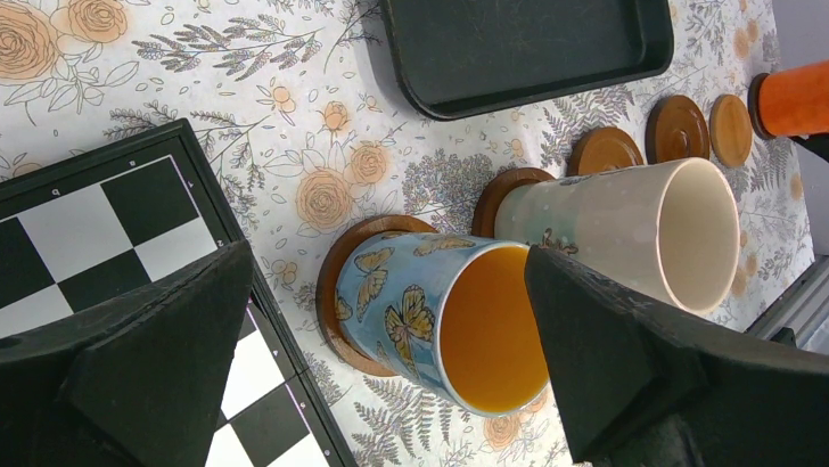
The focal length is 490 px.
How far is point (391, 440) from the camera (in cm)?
34.2
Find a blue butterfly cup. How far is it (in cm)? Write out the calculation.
Pixel: (429, 289)
Edge pixels: (439, 394), (447, 235)
Span in the image = sqrt((447 - 439)^2 + (394 - 235)^2) = 159 px
Real span ≈ 7.7 cm
Distance = focal length * real span / span in the image = 490 * 7.7 / 159 = 23.7 cm
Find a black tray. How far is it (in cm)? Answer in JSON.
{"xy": [527, 19], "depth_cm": 42.1}
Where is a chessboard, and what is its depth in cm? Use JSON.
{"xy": [62, 238], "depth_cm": 22.8}
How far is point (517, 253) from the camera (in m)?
0.246
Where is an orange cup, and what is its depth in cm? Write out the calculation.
Pixel: (812, 97)
Edge pixels: (804, 66), (819, 132)
Span in the image = sqrt((819 - 804)^2 + (132 - 66)^2) = 68 px
Real span ≈ 8.4 cm
Distance = focal length * real span / span in the image = 490 * 8.4 / 68 = 60.5 cm
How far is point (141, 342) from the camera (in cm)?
8.1
